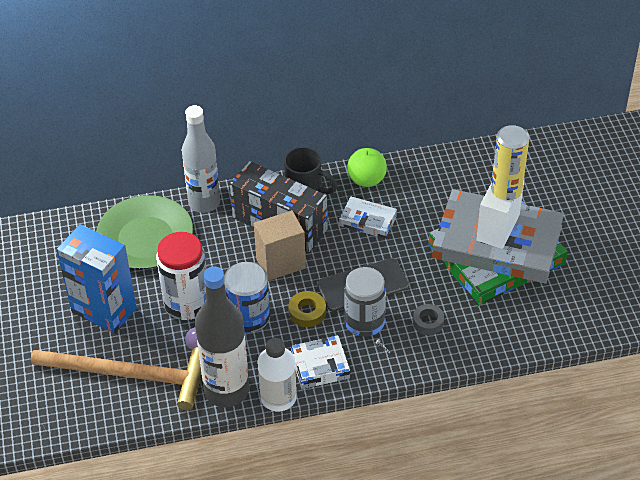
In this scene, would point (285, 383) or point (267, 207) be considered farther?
point (267, 207)

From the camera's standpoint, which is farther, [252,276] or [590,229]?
[590,229]

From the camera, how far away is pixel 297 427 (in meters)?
3.351

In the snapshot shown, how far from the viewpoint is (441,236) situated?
251.5 centimetres

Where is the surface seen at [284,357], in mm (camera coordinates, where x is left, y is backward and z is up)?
(57, -2289, -187)

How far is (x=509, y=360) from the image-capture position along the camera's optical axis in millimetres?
2426

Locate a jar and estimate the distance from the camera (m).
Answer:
(364,301), 2.390 m

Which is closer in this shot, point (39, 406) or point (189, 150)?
point (39, 406)

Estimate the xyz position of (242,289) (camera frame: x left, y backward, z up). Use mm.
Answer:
(129, -2394, -82)

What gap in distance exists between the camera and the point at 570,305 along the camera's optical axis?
250.1cm

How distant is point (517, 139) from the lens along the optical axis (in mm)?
2346

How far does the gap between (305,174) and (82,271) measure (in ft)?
1.525

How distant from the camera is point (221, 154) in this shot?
9.781 feet

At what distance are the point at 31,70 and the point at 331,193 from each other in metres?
0.613

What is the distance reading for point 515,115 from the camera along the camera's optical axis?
3085mm

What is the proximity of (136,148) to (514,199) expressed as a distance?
854 millimetres

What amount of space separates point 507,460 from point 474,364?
92.6 centimetres

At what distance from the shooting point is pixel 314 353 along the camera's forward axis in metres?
2.407
